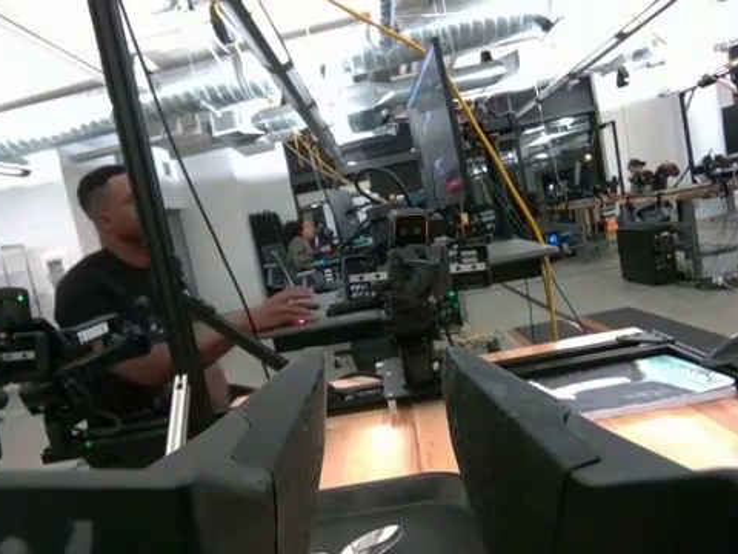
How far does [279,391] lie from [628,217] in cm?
600.7

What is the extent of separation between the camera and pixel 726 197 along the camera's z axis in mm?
4783

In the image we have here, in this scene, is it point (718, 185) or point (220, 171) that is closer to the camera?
point (718, 185)

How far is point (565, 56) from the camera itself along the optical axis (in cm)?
564.5

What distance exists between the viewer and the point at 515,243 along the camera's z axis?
138.5 cm

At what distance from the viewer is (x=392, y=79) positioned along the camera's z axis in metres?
5.44

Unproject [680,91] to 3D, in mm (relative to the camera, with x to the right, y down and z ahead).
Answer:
(3205, -1911, 5292)

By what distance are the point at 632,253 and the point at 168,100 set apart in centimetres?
477.5

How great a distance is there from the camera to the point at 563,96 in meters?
5.84

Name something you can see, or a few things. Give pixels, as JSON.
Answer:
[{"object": "dark shirt", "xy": [102, 293]}]

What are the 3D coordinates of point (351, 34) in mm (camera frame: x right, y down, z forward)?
(-175, -2319, 4777)

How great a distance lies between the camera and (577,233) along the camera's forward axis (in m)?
6.07

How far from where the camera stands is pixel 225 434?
6.7 centimetres

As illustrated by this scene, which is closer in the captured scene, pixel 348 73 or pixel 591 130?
pixel 348 73

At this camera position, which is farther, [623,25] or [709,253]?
[623,25]

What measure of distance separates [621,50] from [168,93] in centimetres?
483.8

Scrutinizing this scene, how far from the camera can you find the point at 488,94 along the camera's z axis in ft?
18.71

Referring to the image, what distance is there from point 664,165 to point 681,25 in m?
1.50
